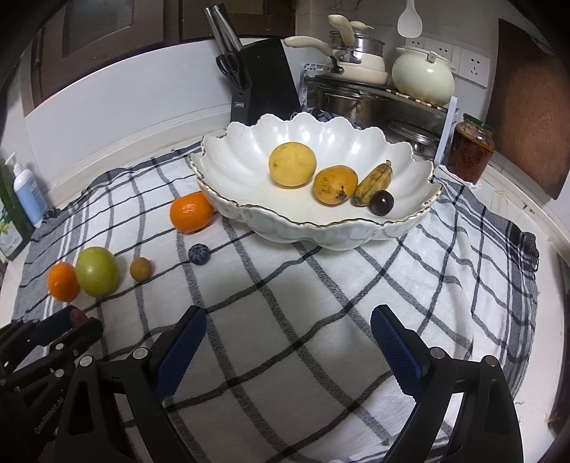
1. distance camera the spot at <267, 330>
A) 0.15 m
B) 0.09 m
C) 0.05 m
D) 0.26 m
A)
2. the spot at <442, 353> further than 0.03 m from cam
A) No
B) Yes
B)
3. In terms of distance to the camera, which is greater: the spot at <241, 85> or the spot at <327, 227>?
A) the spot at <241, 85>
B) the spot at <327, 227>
A)
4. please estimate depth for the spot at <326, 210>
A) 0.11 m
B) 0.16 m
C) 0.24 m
C)
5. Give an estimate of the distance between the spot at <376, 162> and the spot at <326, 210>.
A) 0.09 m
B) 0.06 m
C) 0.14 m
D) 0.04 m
C)
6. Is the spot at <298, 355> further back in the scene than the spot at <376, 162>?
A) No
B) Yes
A)
